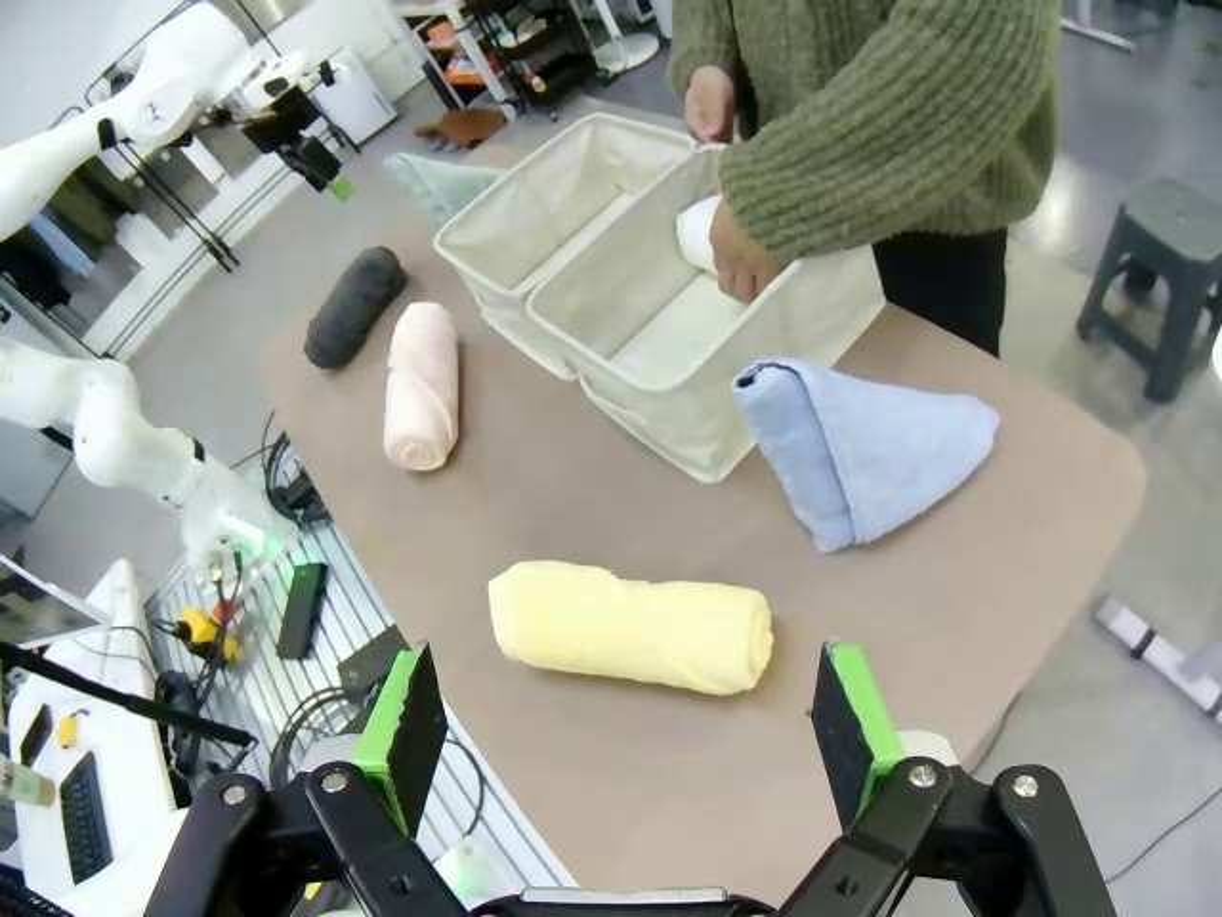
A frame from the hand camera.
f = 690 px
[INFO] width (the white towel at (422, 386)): 8.2 cm
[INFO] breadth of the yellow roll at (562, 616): 7.7 cm
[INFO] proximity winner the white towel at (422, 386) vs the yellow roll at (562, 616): The yellow roll
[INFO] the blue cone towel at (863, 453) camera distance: 48.1 cm
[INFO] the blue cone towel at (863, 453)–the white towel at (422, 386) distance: 49.7 cm
